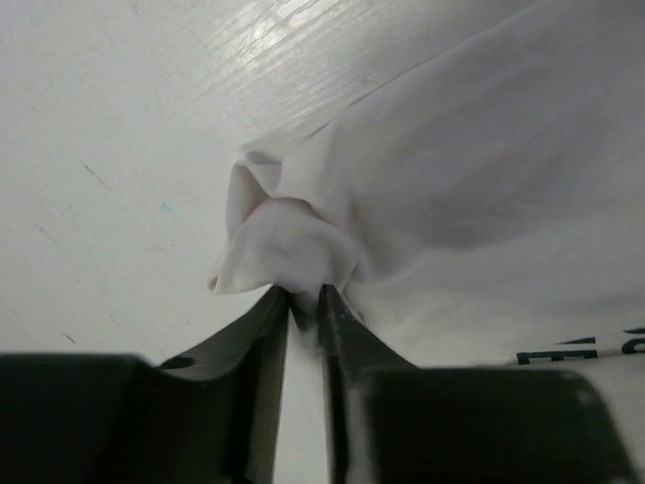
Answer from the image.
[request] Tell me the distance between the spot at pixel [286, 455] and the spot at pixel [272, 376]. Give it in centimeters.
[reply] 25.9 cm
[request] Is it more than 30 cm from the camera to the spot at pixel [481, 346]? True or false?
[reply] false
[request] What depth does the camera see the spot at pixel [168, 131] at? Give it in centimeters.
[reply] 14.8 cm
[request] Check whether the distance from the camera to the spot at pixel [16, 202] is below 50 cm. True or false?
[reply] true
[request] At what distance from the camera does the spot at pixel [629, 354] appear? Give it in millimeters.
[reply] 157 mm
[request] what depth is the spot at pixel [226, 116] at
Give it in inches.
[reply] 5.4 in
